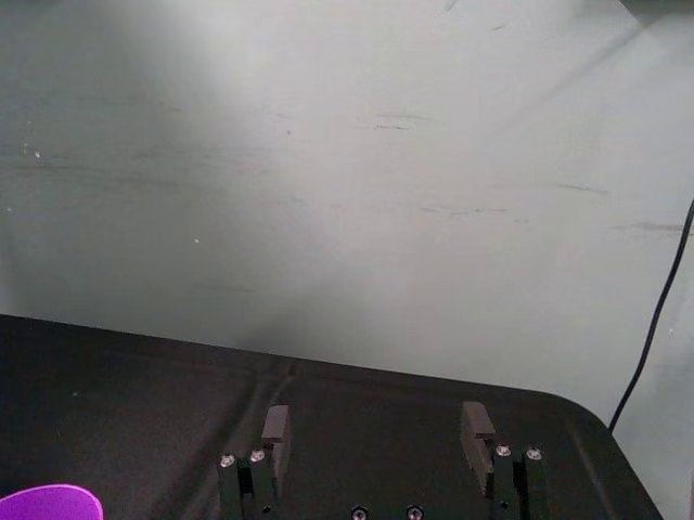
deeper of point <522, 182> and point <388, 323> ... point <388, 323>
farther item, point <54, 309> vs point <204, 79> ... point <54, 309>
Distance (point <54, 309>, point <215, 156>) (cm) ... 51
